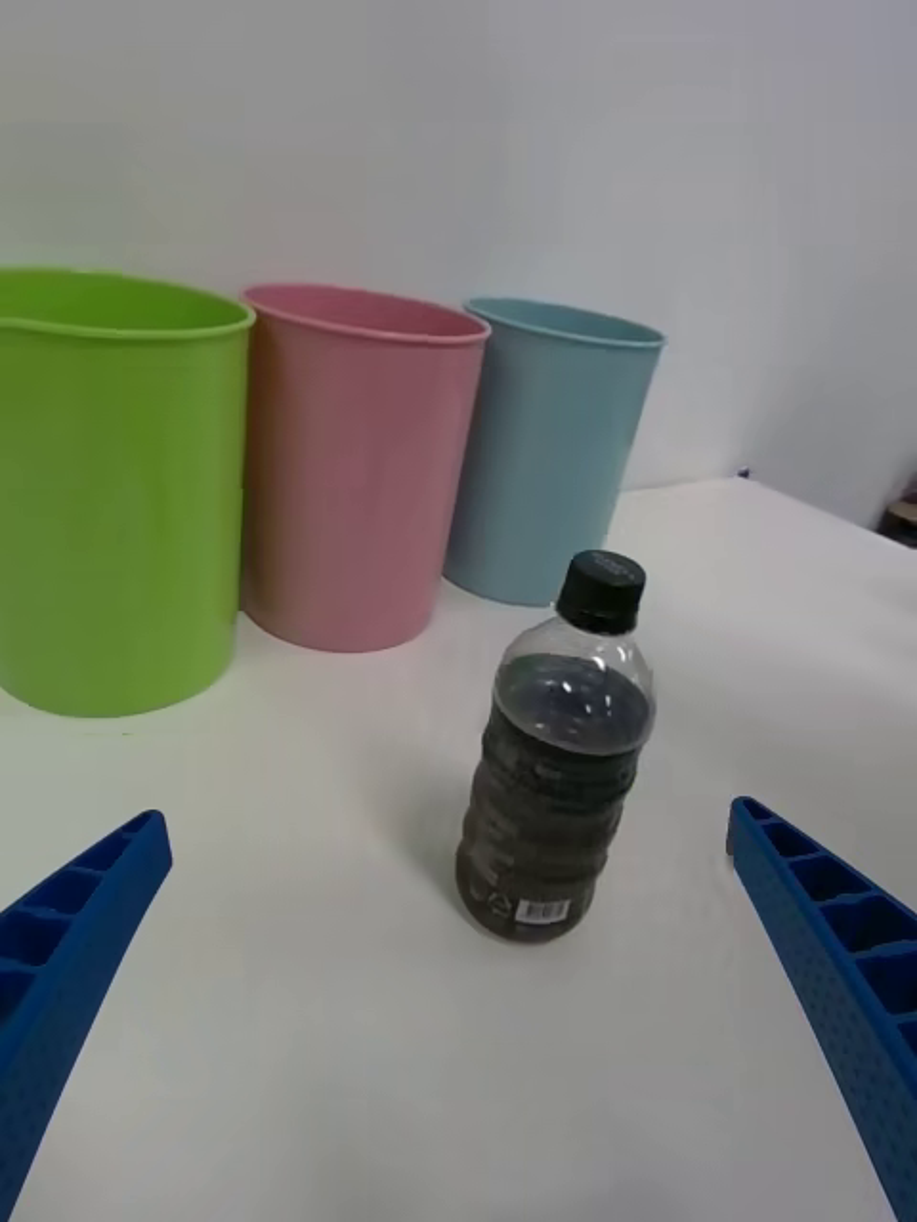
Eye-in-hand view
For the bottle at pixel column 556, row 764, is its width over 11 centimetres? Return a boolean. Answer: False
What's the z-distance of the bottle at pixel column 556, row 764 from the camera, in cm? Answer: 29.6 centimetres.
